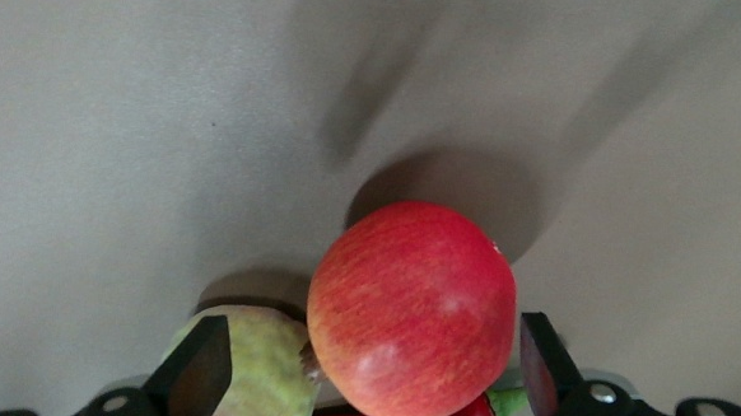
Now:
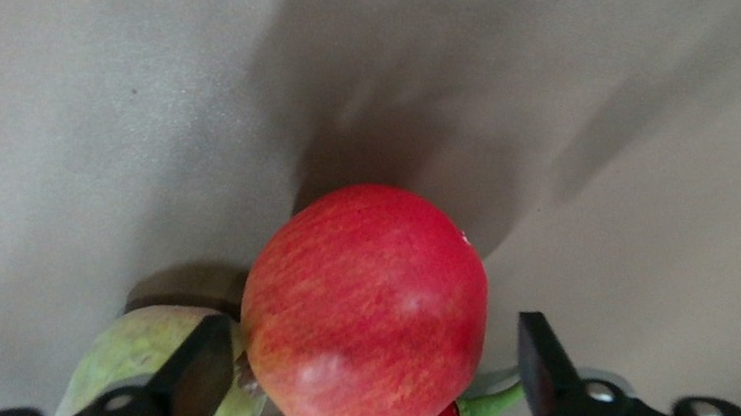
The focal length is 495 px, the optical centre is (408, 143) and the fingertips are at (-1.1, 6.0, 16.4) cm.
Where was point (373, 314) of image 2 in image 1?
[422, 312]
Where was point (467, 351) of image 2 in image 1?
[500, 344]
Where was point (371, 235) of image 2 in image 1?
[417, 247]
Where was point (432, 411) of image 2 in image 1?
[470, 395]
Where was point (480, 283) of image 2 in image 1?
[510, 286]
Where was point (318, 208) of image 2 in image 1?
[371, 222]
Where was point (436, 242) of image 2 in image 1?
[472, 252]
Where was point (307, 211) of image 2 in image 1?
[361, 225]
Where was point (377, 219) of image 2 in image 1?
[422, 233]
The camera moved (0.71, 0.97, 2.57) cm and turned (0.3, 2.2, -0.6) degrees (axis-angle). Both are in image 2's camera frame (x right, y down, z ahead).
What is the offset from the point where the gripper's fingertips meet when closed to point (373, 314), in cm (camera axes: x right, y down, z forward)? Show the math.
Same point in image 1: (422, 312)
Lens distortion: small
Without the rotation = (422, 312) rotated by (-0.3, -2.2, 0.6) degrees = (401, 315)
Parallax in x = 401 - 373 = 28 px
Pixels from centre = 401 - 408 = -7 px
Depth = (focal length * move right - pixels from centre * move ahead) / parallax = (495 * 0.71 - (-7) * 2.57) / 28 = (351.45 - (-17.99)) / 28 = 369.44 / 28 = 13.2 cm
Right of the camera = (x - centre x) * depth / focal length = (373 - 408) * 13.2 / 495 = -0.9 cm
Down from the camera = (y - centre y) * depth / focal length = (314 - 143) * 13.2 / 495 = 4.6 cm
From the fingertips = (right, down, depth) - fingertips = (-0.9, 4.6, 13.2) - (-1.1, 6.0, 16.4) = (0.2, -1.4, -3.2) cm
Is that point where the fingertips would close? maybe
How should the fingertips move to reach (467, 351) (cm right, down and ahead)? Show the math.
Same point in image 1: (500, 344)
Lens distortion: small
Without the rotation = (500, 344) rotated by (-0.3, -2.2, 0.6) degrees = (479, 347)
Parallax in x = 479 - 467 = 12 px
Pixels from centre = 479 - 408 = 71 px
Depth = (focal length * move right - pixels from centre * move ahead) / parallax = (495 * 0.71 - 71 * 2.57) / 12 = (351.45 - 182.47) / 12 = 168.98 / 12 = 14.1 cm
Right of the camera = (x - centre x) * depth / focal length = (467 - 408) * 14.1 / 495 = 1.7 cm
Down from the camera = (y - centre y) * depth / focal length = (351 - 143) * 14.1 / 495 = 5.9 cm
From the fingertips = (right, down, depth) - fingertips = (1.7, 5.9, 14.1) - (-1.1, 6.0, 16.4) = (2.8, -0.1, -2.3) cm
Is that point where the fingertips would close? maybe
